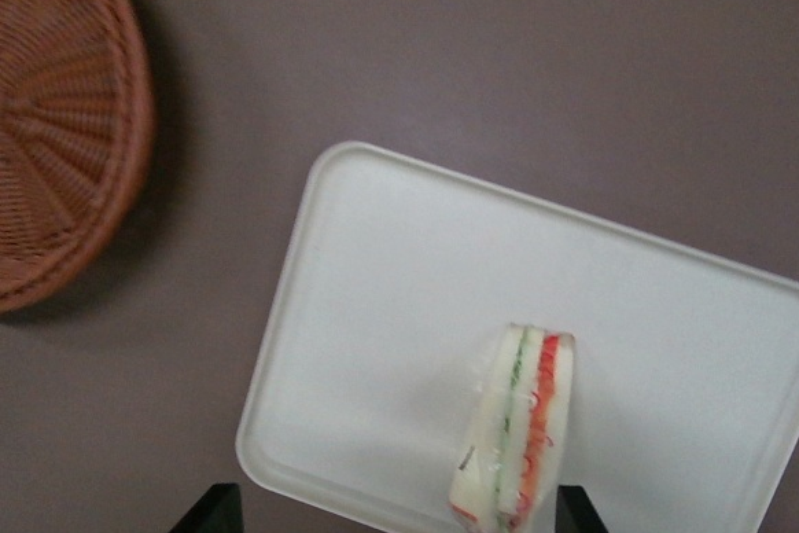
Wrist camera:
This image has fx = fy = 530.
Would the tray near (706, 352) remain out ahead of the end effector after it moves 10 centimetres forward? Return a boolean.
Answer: True
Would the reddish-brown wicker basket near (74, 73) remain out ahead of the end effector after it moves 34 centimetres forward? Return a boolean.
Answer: False
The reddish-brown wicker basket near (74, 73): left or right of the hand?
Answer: Left!
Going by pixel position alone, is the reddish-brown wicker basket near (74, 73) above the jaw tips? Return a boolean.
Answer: True.
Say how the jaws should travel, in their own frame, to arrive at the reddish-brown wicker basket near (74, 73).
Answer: Shift 24.7 centimetres to the left, 19.0 centimetres up and 24.7 centimetres forward.
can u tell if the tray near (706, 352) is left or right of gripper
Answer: That's right.
